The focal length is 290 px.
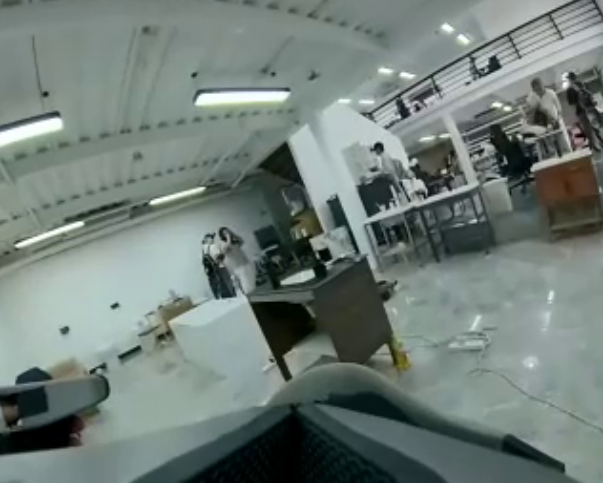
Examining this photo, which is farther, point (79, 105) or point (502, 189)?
point (502, 189)

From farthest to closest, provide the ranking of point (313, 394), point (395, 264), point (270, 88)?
1. point (395, 264)
2. point (270, 88)
3. point (313, 394)

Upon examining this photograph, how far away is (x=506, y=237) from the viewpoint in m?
2.956

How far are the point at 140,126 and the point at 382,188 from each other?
3.253m

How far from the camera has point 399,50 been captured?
320.2 centimetres

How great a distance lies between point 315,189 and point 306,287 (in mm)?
3819

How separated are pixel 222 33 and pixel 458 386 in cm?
310.8

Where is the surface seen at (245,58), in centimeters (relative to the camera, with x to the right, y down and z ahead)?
(-56.6, -190.0, 272.7)

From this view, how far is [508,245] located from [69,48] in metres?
4.333

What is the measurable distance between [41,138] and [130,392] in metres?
3.156

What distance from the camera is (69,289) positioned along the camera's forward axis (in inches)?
183.60

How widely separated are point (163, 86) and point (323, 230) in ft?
11.200

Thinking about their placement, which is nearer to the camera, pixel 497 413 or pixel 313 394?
pixel 313 394

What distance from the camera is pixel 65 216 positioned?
408.5 cm

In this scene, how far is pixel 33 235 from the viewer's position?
3.868m

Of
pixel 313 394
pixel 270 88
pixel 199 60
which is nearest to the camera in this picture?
pixel 313 394

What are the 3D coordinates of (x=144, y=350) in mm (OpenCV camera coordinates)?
(-3044, 2071, 4930)

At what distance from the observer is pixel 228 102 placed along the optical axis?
2838 millimetres

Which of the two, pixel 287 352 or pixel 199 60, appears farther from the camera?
pixel 199 60

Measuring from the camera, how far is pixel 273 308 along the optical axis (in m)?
2.090

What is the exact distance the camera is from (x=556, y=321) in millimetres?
1342

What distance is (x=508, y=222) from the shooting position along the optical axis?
292.4cm

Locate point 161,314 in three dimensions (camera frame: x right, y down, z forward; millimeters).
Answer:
(-2731, 1388, 5178)
